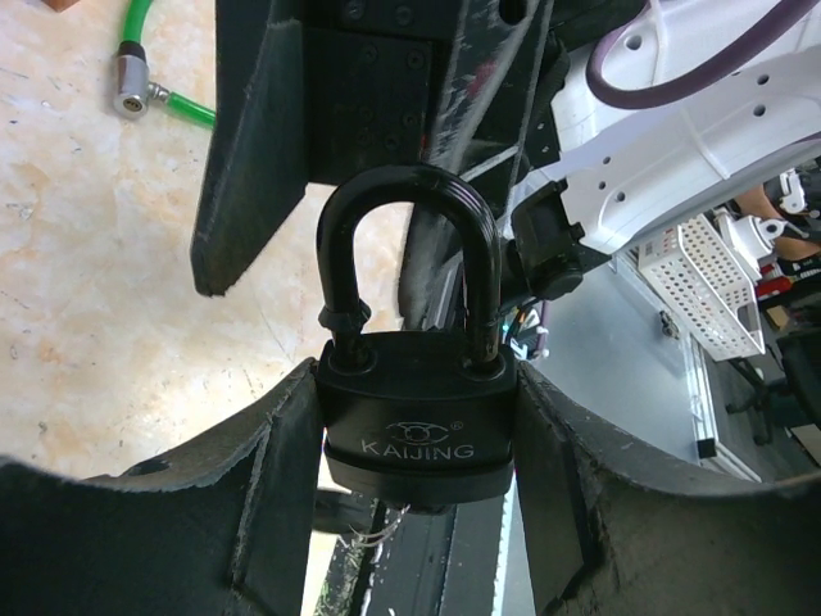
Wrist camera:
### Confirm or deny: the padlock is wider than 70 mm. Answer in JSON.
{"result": false}

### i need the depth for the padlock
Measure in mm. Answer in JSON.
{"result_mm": 120}

